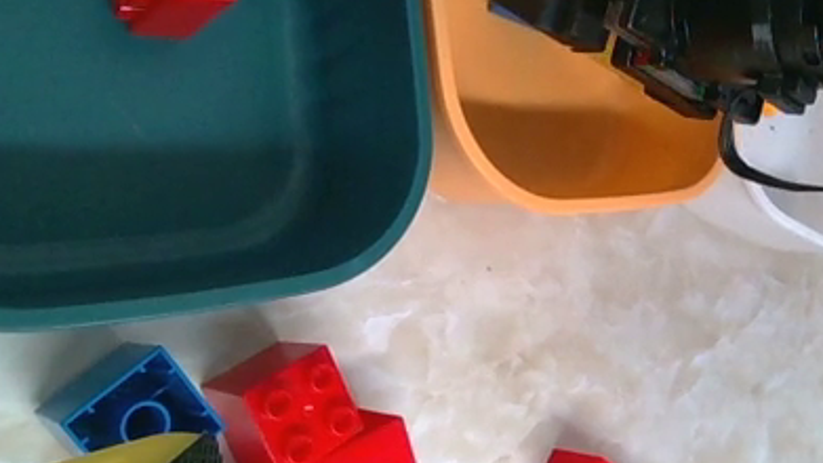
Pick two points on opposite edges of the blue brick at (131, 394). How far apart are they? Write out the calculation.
Physical span ≈ 4.7 cm
Edge pixels: (40, 407), (194, 386)
Span in the image = √((194 - 40)² + (407 - 386)²) = 155 px
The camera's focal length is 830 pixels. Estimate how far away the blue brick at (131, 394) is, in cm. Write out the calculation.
Depth = focal length × physical span / span in the image = 830 × 4.7 / 155 = 25.2 cm
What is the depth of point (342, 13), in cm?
29.8
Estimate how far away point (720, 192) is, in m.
0.411
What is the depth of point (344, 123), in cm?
29.8
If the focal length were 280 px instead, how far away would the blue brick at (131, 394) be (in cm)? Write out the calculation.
Depth = focal length × physical span / span in the image = 280 × 4.7 / 155 = 8.5 cm
